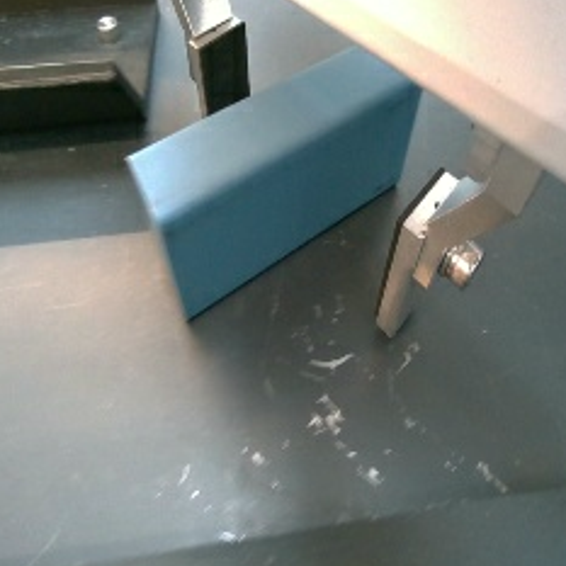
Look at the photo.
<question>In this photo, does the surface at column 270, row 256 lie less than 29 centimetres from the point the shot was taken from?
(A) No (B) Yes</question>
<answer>B</answer>
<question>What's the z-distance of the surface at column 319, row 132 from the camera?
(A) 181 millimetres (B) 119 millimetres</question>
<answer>B</answer>
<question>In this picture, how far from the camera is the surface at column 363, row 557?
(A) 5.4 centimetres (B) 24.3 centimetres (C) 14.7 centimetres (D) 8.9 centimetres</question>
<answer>D</answer>
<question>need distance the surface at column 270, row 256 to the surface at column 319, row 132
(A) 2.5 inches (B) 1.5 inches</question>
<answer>B</answer>
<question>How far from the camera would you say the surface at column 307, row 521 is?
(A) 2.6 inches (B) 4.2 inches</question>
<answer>B</answer>
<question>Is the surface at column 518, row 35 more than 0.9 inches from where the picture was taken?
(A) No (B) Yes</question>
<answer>B</answer>
